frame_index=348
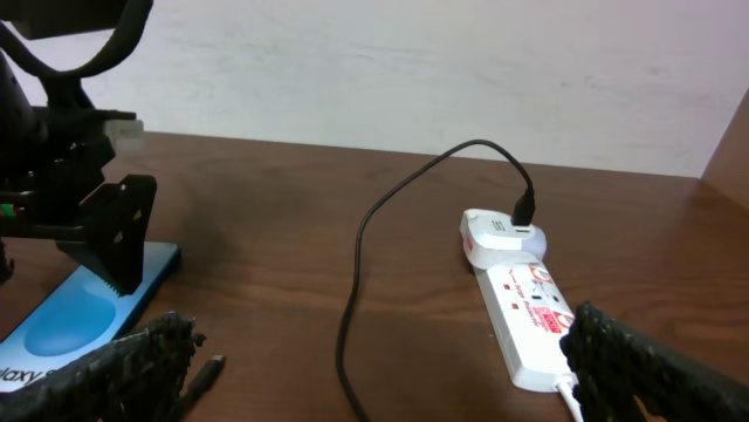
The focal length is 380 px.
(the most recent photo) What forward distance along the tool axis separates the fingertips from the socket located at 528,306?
Close to 17.3 centimetres.

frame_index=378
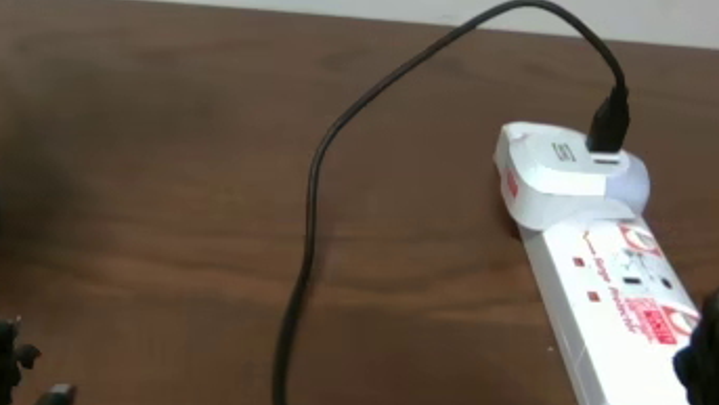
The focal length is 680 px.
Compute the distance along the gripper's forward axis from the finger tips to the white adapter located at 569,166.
24.0 centimetres along the approach axis.

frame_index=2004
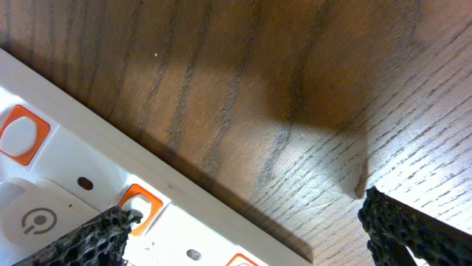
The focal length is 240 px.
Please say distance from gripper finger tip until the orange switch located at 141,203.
3.8 centimetres away.

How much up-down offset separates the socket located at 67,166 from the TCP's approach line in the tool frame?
1.9 centimetres up in the tool frame.

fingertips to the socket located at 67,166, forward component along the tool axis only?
Close to 0.9 centimetres.

